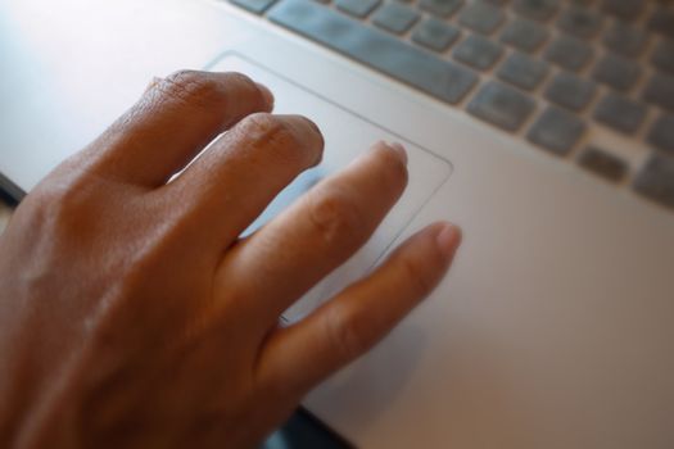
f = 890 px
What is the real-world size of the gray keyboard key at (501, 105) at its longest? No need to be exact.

0.02 meters

